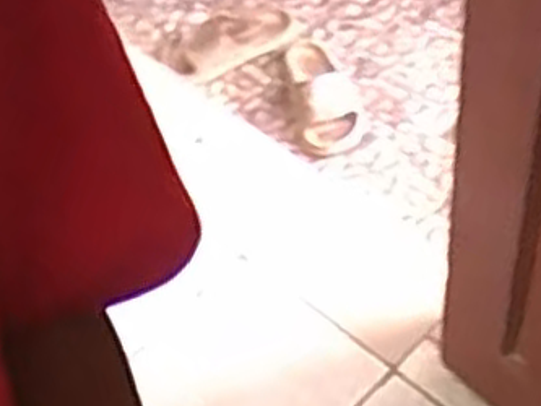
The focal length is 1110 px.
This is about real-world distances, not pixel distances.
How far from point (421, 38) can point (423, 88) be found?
115 millimetres

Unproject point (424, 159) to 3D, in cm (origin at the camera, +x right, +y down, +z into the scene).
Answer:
(25.1, -7.0, 180.0)

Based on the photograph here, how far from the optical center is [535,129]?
39.80 inches

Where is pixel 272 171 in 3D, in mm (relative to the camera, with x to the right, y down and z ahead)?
(3, -50, 1778)

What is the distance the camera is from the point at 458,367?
1.51 metres

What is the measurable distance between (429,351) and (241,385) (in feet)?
0.88

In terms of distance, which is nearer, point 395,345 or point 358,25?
point 395,345

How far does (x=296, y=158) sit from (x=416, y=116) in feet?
0.73

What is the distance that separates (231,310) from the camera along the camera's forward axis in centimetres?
160.6

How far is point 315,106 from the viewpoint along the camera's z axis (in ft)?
6.12

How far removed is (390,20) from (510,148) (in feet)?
3.19

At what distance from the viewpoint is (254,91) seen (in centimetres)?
192.7

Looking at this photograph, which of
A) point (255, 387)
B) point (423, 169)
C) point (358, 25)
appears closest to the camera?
point (255, 387)

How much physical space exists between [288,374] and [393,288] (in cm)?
21.1

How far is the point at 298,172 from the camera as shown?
1.79 m

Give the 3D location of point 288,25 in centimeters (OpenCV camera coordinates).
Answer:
(3.3, -31.8, 200.8)

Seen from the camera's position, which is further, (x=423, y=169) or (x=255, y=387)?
(x=423, y=169)

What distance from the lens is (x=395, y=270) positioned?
1664 millimetres

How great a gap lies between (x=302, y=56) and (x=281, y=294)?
0.50 meters

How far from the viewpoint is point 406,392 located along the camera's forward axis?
151.4cm

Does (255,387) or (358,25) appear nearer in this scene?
(255,387)

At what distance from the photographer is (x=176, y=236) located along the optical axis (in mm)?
442

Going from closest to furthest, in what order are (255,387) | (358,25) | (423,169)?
(255,387)
(423,169)
(358,25)
